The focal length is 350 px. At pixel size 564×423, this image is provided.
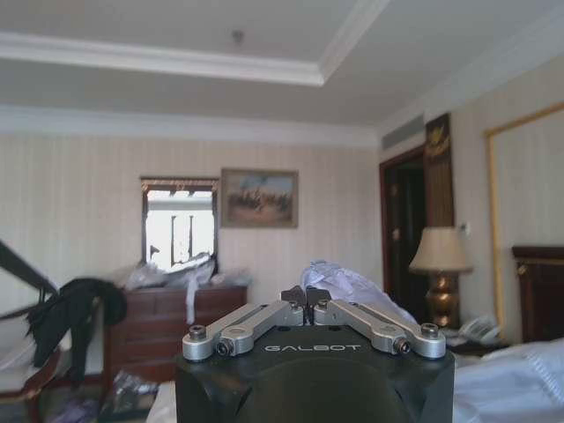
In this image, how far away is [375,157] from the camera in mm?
3997

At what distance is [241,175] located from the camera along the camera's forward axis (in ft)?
11.830

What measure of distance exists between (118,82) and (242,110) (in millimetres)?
1122

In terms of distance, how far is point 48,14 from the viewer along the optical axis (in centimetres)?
207.2

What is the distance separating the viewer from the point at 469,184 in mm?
2624

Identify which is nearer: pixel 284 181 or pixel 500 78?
pixel 500 78

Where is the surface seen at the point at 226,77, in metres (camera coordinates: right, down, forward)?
(-0.445, -1.068, 2.660)

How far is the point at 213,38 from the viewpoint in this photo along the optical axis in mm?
2363

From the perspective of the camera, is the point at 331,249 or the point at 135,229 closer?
the point at 135,229

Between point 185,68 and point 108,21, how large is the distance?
55.9 cm

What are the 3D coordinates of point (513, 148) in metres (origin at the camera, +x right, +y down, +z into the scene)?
(1.496, -0.441, 2.247)

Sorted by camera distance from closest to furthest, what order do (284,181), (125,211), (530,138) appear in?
1. (530,138)
2. (125,211)
3. (284,181)

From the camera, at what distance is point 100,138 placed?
10.942ft

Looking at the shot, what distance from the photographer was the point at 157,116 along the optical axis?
3.469m

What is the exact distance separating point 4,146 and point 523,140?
4.180 meters

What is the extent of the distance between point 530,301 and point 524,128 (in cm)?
107.2

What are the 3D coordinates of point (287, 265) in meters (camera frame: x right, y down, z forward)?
(0.040, 0.524, 3.666)

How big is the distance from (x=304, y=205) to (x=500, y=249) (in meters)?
1.915

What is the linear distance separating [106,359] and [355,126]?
334.6 cm

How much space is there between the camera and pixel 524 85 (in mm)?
2163

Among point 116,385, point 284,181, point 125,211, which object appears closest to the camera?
point 116,385

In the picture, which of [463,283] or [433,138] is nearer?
[463,283]

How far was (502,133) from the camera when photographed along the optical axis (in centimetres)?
232.2
